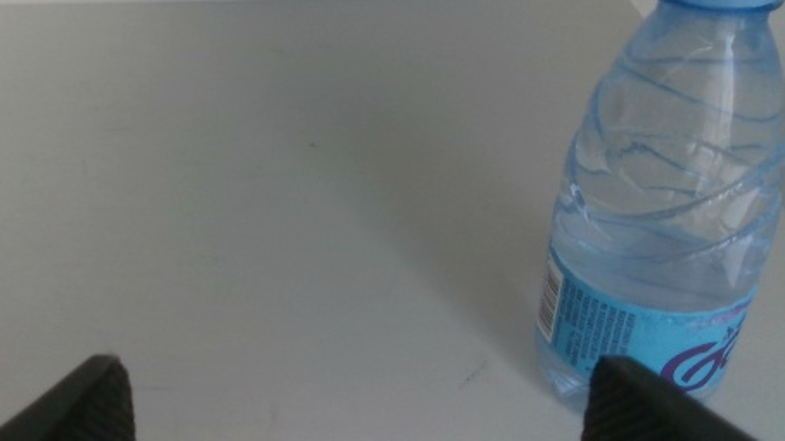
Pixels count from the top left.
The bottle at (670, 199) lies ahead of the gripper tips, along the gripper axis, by eleven centimetres.
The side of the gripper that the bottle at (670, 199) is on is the right.
